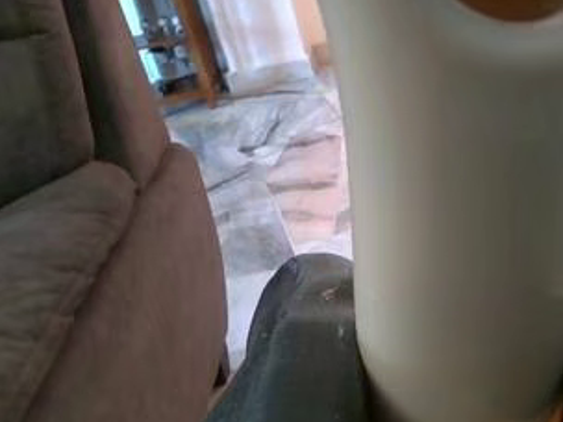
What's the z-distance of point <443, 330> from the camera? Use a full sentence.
Along the camera's viewing axis, point <443, 330> is 62 mm out.

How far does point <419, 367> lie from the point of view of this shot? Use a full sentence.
The estimated depth of point <419, 367> from the camera is 65 mm.

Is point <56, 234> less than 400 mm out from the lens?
No.

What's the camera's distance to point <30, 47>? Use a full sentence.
Point <30, 47> has a depth from the camera of 999 mm.

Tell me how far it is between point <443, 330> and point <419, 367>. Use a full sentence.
In the real scene, point <443, 330> and point <419, 367> are separated by 5 mm, point to point.

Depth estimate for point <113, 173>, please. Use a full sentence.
In this image, the depth of point <113, 173> is roughly 1046 mm.

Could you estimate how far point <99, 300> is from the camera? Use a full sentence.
The camera's distance to point <99, 300> comes out to 899 mm.

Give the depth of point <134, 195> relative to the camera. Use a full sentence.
The depth of point <134, 195> is 1063 mm.

